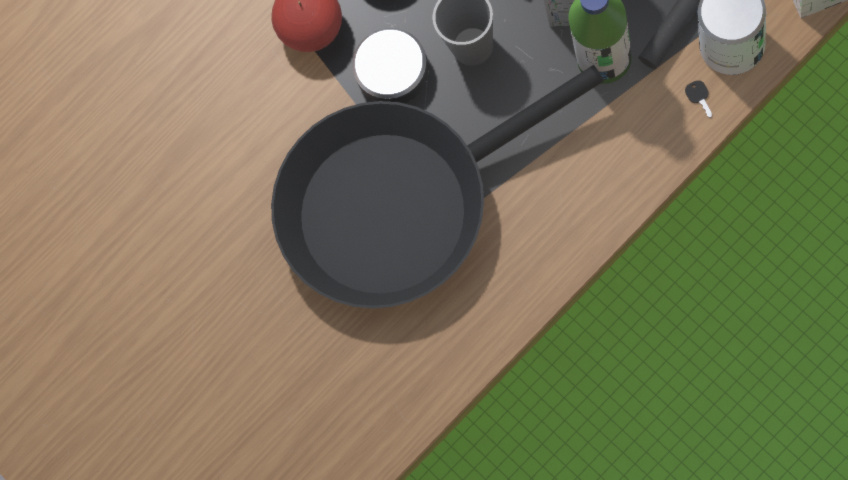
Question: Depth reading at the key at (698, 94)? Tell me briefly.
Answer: The key at (698, 94) sits 2.62 m from the camera.

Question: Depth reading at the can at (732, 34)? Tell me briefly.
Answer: The can at (732, 34) sits 2.52 m from the camera.

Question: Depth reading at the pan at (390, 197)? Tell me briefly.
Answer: The pan at (390, 197) sits 2.64 m from the camera.

